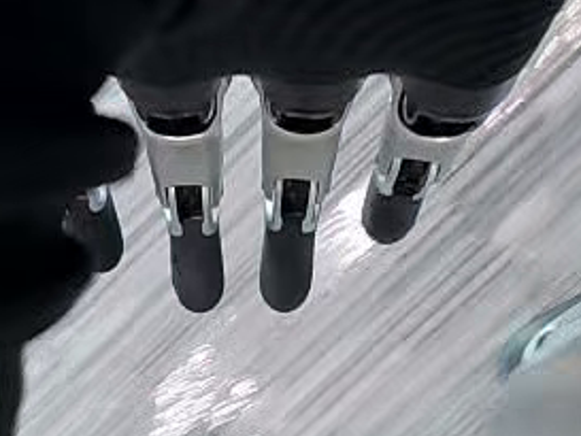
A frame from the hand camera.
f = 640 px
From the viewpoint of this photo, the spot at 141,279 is 588 millimetres away.
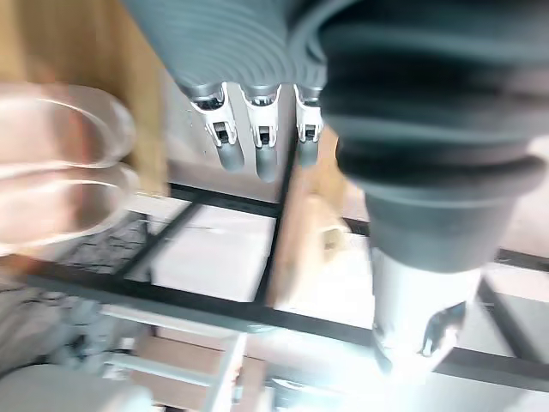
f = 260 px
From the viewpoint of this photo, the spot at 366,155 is 64 millimetres away.
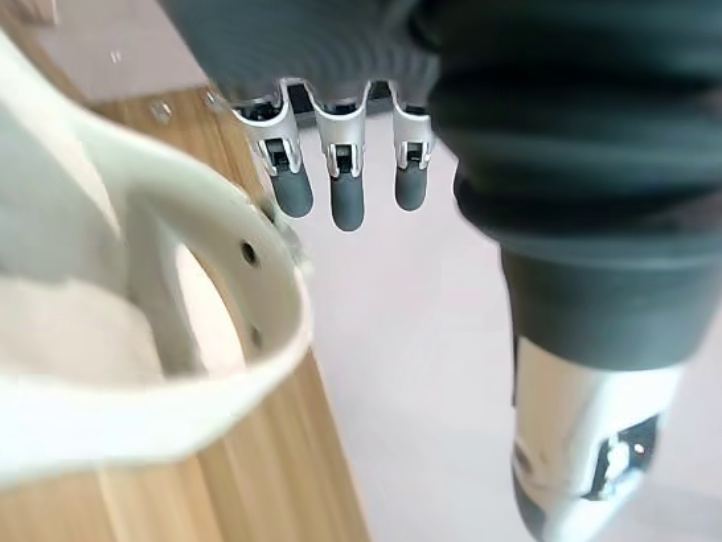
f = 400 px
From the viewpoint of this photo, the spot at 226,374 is 141 millimetres away.
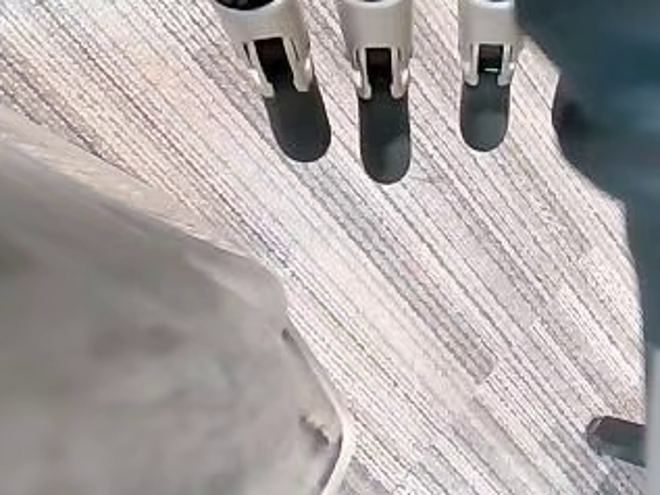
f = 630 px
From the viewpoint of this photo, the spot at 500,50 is 141 millimetres away.
